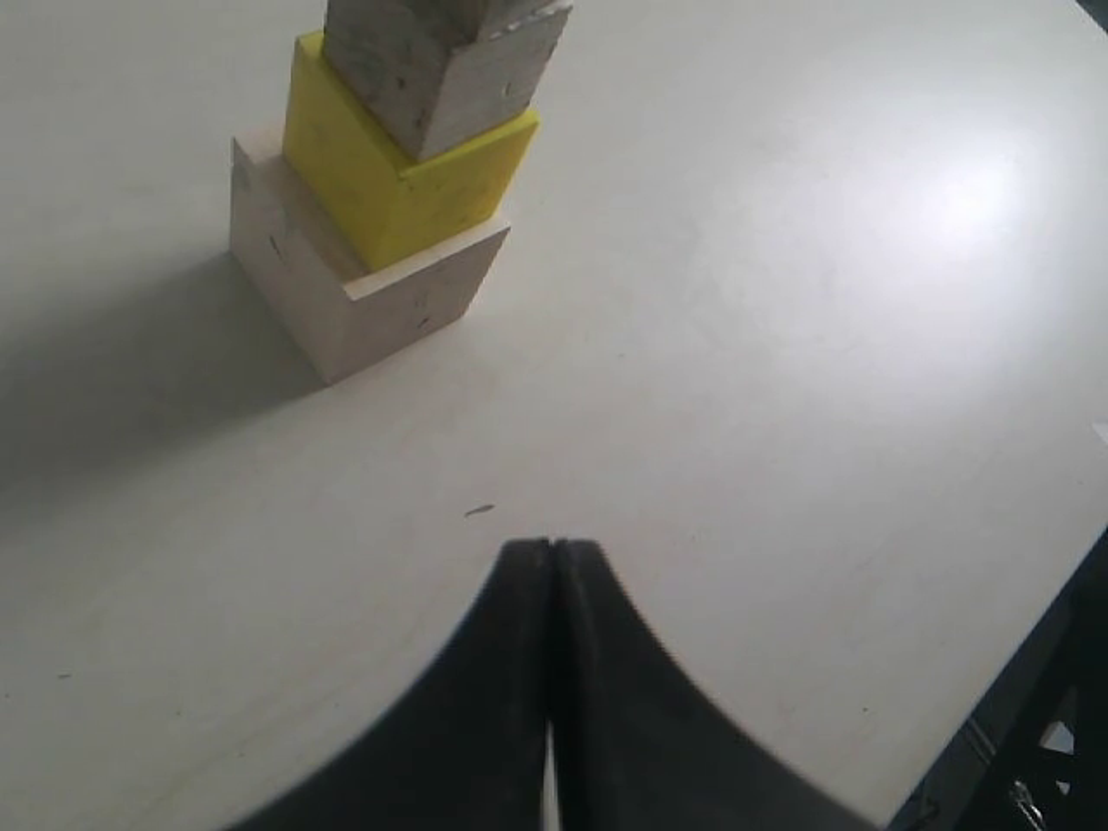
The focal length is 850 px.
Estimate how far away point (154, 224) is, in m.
0.384
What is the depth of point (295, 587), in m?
0.338
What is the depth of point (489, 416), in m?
0.399
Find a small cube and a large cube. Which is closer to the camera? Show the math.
Small cube: pixel (348, 315), depth ≈ 32.3 cm
Large cube: pixel (393, 206), depth ≈ 28.5 cm
Compare the depths: 28.5 < 32.3
Closer to the camera: large cube
